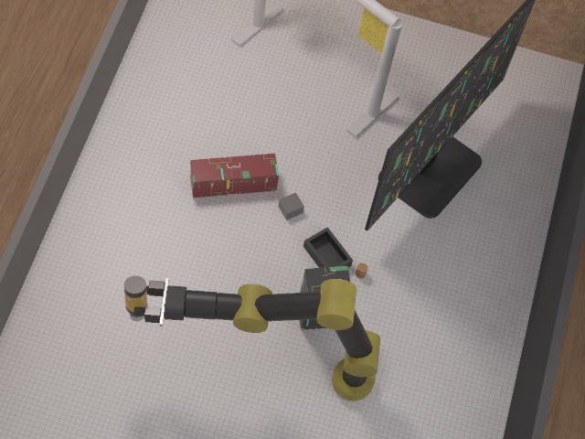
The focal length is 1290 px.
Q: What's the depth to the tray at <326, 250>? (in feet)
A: 9.5
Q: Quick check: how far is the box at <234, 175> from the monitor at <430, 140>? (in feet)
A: 1.5
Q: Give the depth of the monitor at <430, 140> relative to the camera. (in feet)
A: 9.2
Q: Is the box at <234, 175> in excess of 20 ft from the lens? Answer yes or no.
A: no
